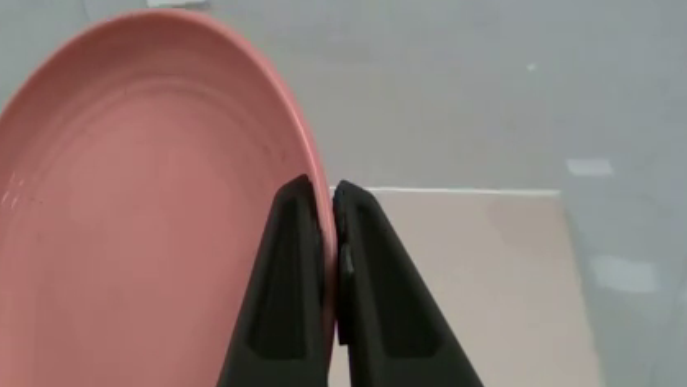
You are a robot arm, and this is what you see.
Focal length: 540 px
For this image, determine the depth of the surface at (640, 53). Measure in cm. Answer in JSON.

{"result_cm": 58.5}

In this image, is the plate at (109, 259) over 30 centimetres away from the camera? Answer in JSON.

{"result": false}

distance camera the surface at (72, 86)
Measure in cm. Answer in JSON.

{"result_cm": 16.0}

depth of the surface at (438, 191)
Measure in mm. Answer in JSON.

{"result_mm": 723}

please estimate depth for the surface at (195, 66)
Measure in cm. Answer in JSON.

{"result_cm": 14.7}

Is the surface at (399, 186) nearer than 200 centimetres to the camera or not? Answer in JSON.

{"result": true}

